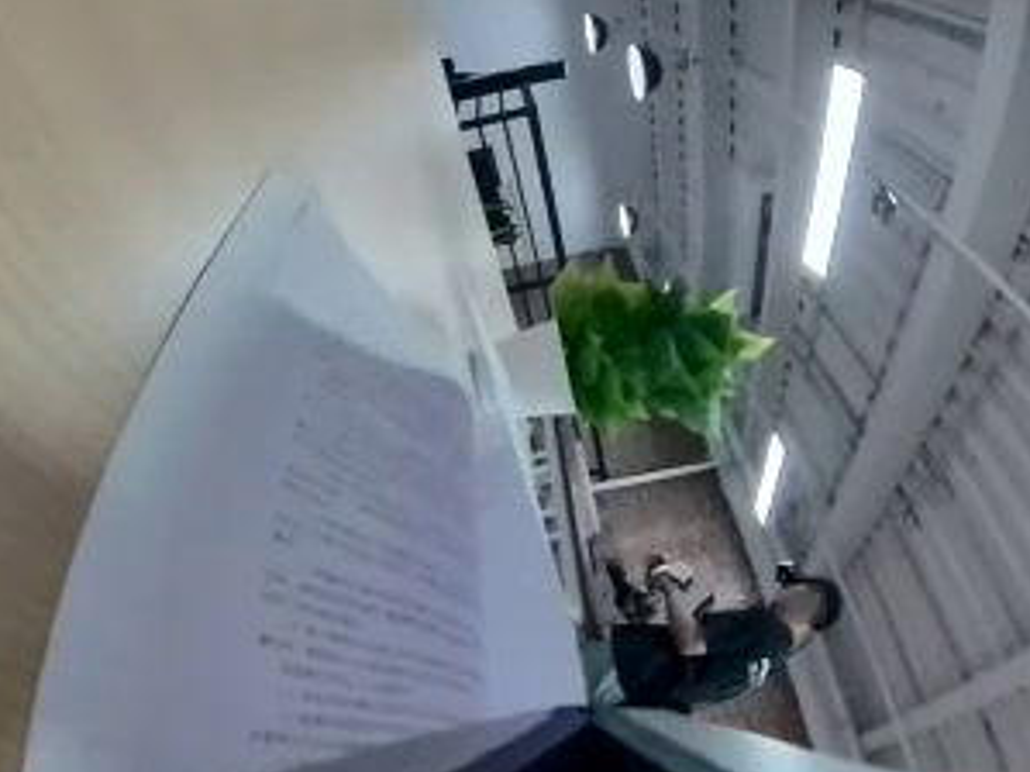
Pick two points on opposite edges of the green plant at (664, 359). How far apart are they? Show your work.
Real size ≈ 18.8 cm
Edges: (559, 333), (736, 377)
Apparent size = √((736 - 559)² + (377 - 333)²) = 182 px
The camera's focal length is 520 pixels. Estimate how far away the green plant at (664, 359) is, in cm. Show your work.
Depth = focal length · real size / apparent size = 520 · 18.8 / 182 = 53.7 cm
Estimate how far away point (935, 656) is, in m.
3.119
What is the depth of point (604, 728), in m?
0.096
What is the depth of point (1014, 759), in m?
2.344
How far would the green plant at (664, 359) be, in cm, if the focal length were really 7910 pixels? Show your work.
Depth = focal length · real size / apparent size = 7910 · 18.8 / 182 = 817.1 cm
